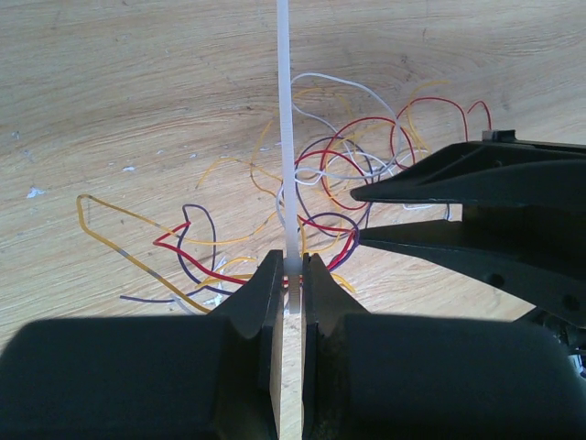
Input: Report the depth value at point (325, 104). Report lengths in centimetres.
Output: roughly 35.3 cm
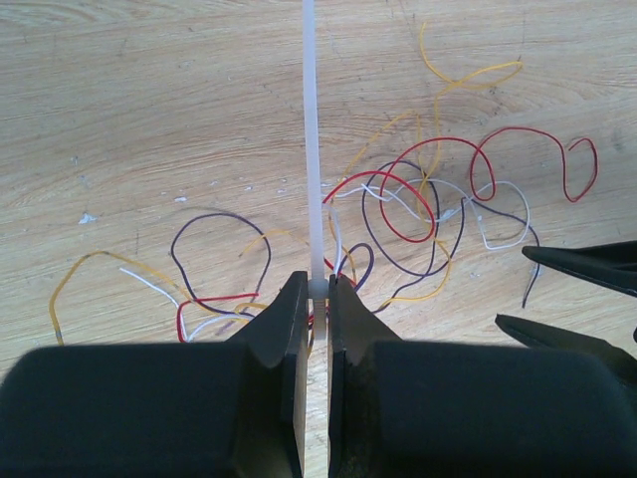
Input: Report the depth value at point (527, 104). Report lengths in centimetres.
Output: roughly 38.1 cm
